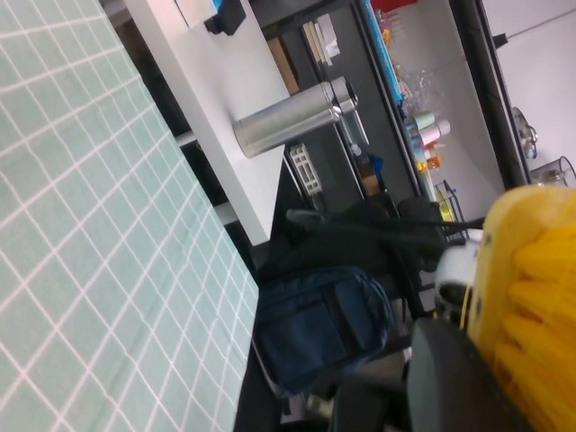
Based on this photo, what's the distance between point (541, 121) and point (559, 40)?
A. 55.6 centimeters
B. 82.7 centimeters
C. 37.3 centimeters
C
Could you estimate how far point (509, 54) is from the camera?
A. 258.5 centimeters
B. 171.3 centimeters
A
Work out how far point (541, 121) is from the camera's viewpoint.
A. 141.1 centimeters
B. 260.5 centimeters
B
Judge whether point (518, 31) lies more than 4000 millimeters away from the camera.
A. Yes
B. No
B
